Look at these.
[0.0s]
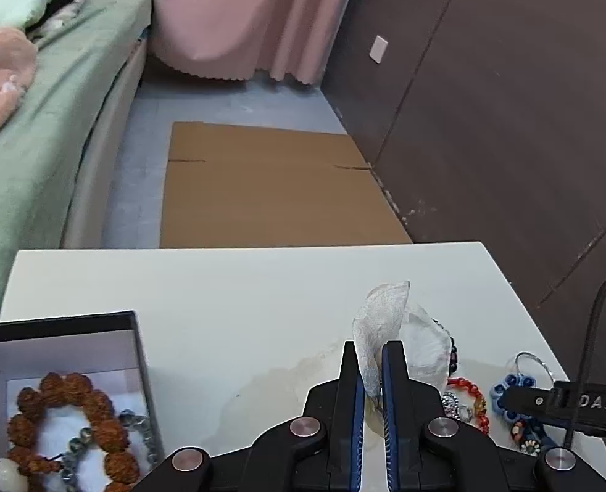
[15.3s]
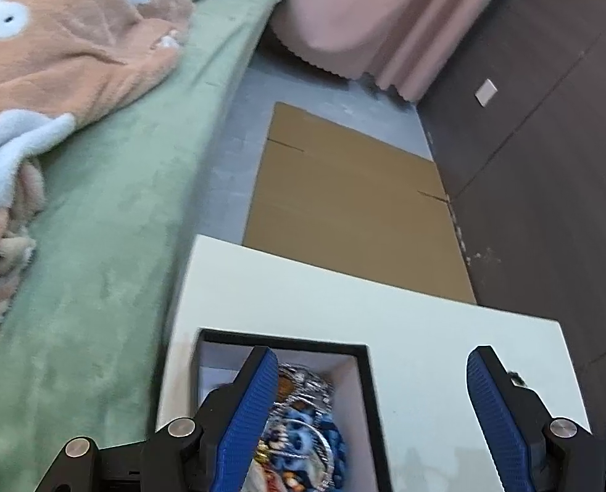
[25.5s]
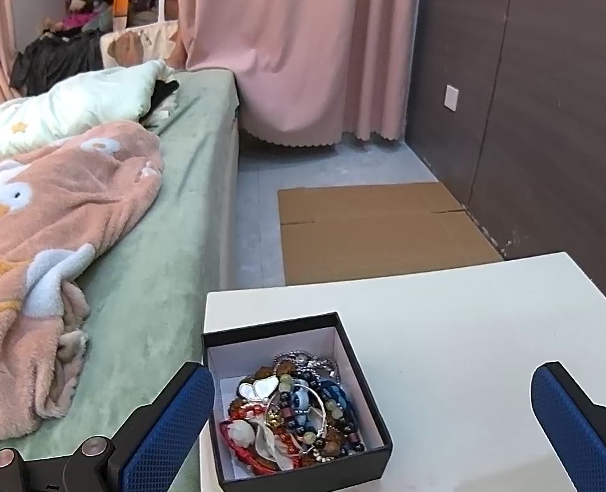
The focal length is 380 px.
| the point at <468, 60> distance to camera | 114.7 centimetres |
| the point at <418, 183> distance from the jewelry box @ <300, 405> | 139.6 centimetres |
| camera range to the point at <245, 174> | 159.1 centimetres |
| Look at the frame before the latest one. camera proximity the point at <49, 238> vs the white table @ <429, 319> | the point at <49, 238> |
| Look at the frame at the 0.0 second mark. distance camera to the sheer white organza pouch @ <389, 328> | 14.7 centimetres |
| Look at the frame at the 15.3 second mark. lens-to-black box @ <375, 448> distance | 19.5 centimetres |
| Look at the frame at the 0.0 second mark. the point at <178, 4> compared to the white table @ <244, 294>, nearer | the white table @ <244, 294> |
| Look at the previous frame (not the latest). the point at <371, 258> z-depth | 100.5 centimetres |
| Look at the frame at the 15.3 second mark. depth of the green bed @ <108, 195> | 29.4 centimetres |
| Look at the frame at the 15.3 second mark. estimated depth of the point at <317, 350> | 22.4 centimetres |
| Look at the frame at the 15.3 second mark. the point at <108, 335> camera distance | 23.1 centimetres |
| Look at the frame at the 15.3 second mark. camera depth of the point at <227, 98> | 49.4 centimetres |
